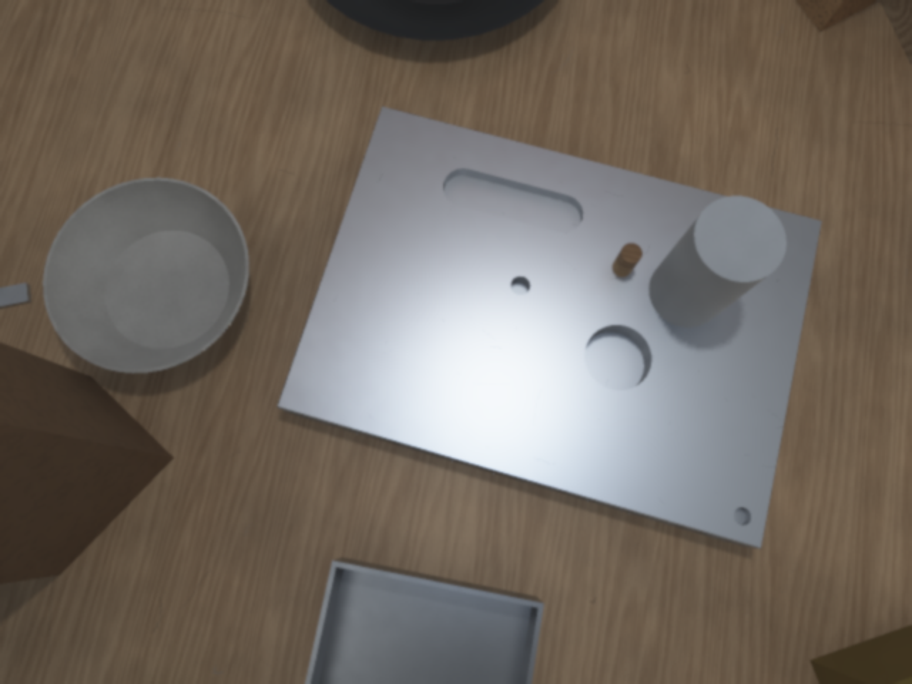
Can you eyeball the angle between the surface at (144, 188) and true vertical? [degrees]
about 24 deg
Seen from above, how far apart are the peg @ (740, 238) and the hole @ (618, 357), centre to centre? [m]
about 0.042 m
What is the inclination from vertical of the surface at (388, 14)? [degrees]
about 61 deg
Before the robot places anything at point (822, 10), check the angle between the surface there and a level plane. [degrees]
about 90 deg
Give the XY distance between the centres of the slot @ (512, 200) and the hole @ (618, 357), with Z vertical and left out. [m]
about 0.083 m
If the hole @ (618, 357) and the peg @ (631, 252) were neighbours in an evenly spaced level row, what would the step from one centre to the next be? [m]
about 0.040 m
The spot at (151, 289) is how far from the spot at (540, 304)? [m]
about 0.174 m
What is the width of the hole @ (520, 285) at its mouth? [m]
about 0.009 m
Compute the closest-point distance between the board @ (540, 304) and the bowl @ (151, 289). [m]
about 0.028 m
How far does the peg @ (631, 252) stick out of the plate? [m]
about 0.018 m
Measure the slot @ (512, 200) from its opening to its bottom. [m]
about 0.007 m
